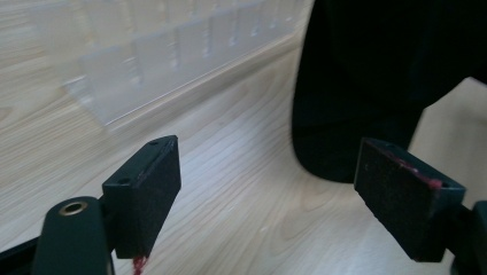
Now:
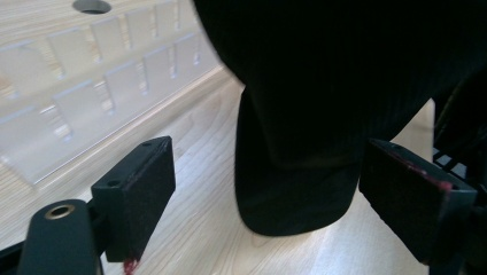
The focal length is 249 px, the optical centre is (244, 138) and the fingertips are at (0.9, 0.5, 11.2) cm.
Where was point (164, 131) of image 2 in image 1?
[218, 96]
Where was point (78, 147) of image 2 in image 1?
[146, 96]
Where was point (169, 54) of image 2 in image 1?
[232, 24]
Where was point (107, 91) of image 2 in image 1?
[174, 51]
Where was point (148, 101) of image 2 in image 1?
[207, 67]
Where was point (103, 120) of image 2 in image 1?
[168, 77]
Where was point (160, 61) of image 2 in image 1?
[224, 29]
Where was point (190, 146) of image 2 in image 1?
[243, 110]
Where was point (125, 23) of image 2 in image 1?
out of view
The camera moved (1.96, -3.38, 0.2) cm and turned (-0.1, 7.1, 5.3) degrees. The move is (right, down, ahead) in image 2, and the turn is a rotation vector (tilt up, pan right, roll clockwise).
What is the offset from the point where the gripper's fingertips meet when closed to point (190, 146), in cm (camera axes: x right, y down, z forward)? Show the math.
In image 1: (243, 110)
Lens distortion: small
Corrected for the turn = (243, 110) rotated by (0.1, -7.1, -5.3) degrees = (209, 111)
Parallax in y = 111 - 146 = -35 px
Pixels from centre = 111 - 138 = -27 px
Depth = (focal length × move down - pixels from centre × move ahead) / parallax = (249 × (-3.38) - (-27) × 0.2) / (-35) = (-841.62 - (-5.4)) / (-35) = -836.22 / (-35) = 23.9 cm
Right of the camera = (x - centre x) × depth / focal length = (190 - 244) × 23.9 / 249 = -5.2 cm
Down from the camera = (y - centre y) × depth / focal length = (146 - 138) × 23.9 / 249 = 0.8 cm
Offset = (right, down, depth) - fingertips = (-5.2, 0.8, 23.9) - (0.9, 0.5, 11.2) = (-6.1, 0.3, 12.7) cm
If I closed now, would that point be between the fingertips? no
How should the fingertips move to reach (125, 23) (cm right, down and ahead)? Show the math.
In image 1: out of view, so can't triangulate
Estimated depth ≈ 24.1 cm
Right of the camera ≈ -11.6 cm
Down from the camera ≈ -11.3 cm
Offset = (right, down, depth) - fingertips = (-11.6, -11.3, 24.1) - (0.9, 0.5, 11.2) = (-12.5, -11.8, 12.9) cm
If I closed now, would that point be between the fingertips? no
